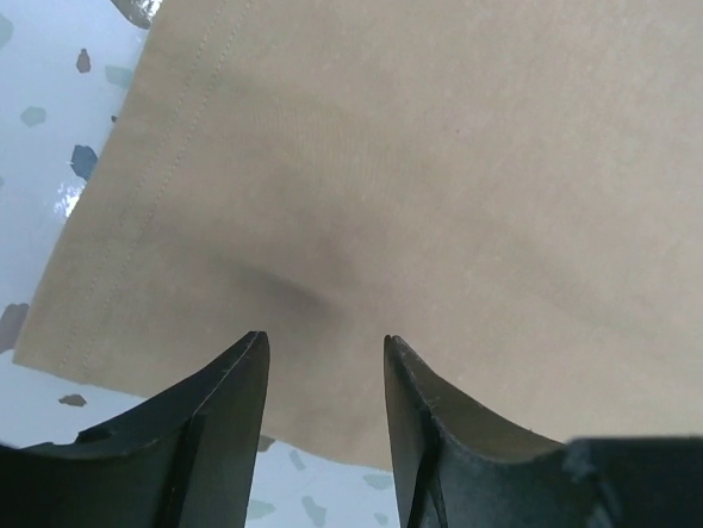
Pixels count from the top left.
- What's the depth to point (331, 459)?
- Approximately 7.7 in.
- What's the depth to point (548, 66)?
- Approximately 6.9 in.
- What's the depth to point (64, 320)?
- Approximately 6.3 in.
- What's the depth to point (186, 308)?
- Approximately 6.6 in.
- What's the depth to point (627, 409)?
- Approximately 8.8 in.
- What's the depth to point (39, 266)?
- Approximately 6.1 in.
